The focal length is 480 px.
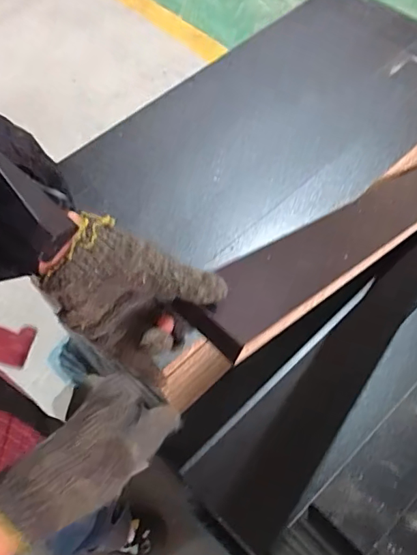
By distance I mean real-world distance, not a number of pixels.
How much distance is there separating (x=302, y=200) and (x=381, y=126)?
18.7 cm

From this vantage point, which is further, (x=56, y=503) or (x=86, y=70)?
(x=86, y=70)

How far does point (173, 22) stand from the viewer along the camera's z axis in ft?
6.54

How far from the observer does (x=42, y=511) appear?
11.27 inches

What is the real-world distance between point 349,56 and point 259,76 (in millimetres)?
171

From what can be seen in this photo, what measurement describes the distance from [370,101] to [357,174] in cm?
15.3

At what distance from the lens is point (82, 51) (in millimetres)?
2108

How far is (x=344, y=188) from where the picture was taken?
709mm

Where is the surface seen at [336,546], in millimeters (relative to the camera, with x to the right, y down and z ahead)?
(133, 280, 463)

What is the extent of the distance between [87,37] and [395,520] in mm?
2174

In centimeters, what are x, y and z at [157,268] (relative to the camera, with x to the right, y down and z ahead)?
(-3.8, -0.5, 36.9)

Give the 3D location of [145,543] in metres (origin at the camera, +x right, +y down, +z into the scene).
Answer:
(-0.132, 0.558, 0.951)

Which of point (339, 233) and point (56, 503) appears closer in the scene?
point (56, 503)

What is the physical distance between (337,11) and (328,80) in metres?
0.19

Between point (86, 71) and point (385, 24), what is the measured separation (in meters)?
1.41

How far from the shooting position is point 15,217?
0.982 feet

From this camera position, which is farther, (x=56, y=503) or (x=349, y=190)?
(x=349, y=190)

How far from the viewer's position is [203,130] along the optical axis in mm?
789

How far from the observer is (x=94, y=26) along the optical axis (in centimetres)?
211.4

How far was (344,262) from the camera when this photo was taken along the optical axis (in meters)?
0.50

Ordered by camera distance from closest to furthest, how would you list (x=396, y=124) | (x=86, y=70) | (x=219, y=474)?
(x=219, y=474), (x=396, y=124), (x=86, y=70)

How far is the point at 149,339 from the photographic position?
0.38 metres

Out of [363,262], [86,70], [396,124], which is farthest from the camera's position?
[86,70]
